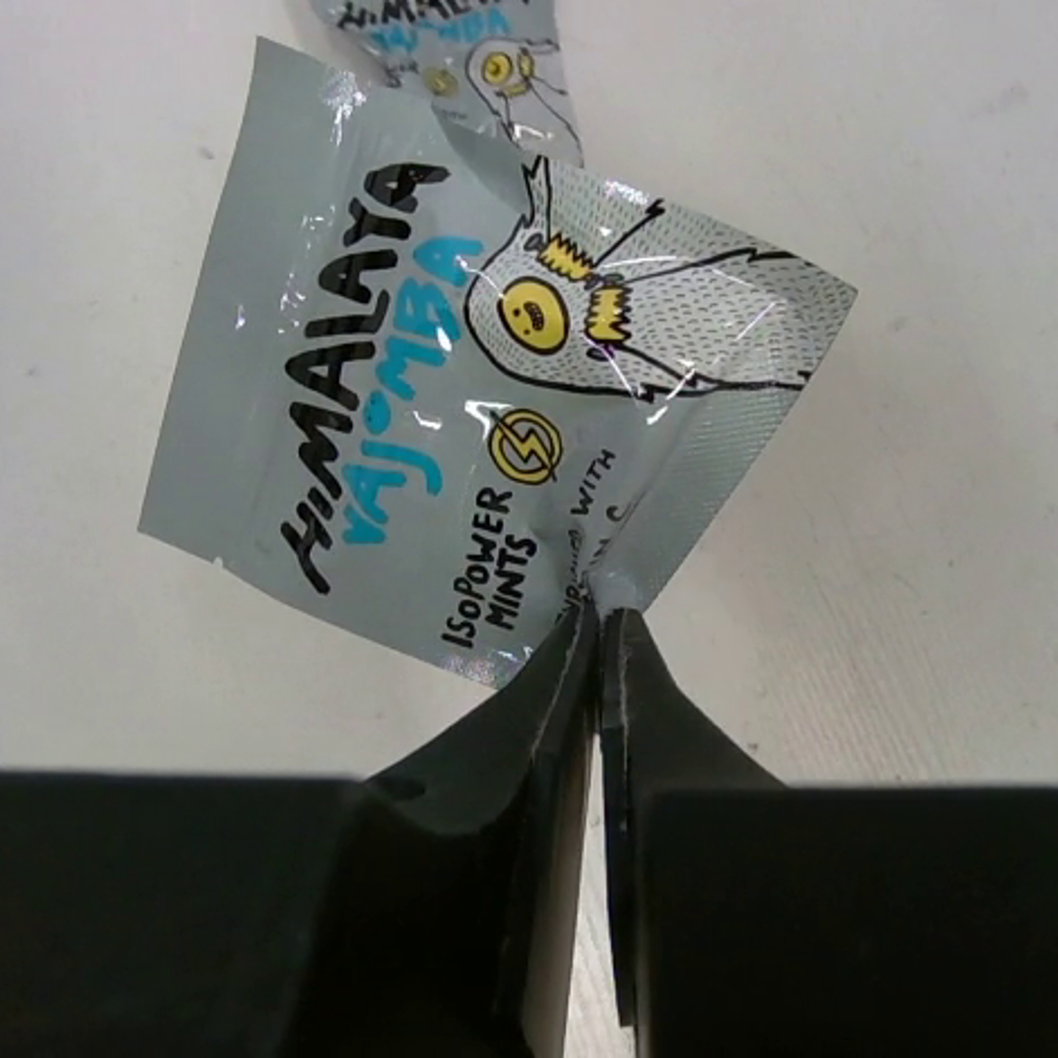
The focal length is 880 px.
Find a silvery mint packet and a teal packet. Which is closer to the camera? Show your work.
Silvery mint packet: pixel (472, 46), depth ≈ 32.0 cm
Teal packet: pixel (484, 374), depth ≈ 13.9 cm
Compare the depths: 13.9 < 32.0
Closer to the camera: teal packet
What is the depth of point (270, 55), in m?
0.145
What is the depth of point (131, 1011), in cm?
2.9
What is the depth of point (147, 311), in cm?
32.5
